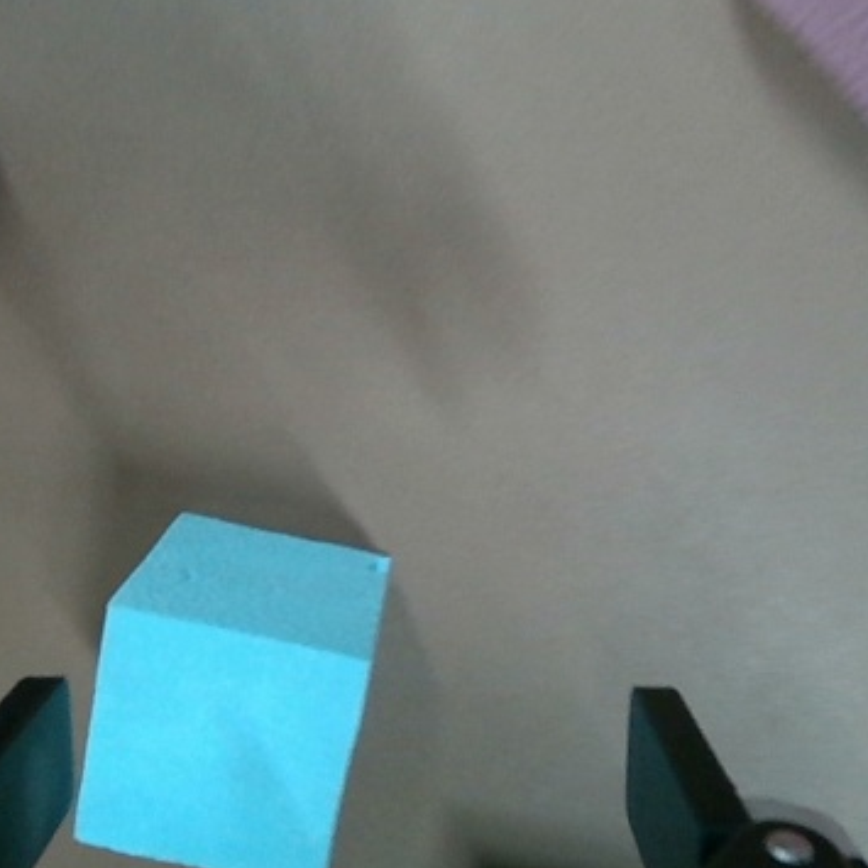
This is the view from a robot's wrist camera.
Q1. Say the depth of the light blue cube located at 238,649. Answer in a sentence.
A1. Along the camera's viewing axis, the light blue cube located at 238,649 is 8.1in out.

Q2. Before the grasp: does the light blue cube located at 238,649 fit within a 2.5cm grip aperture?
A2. no

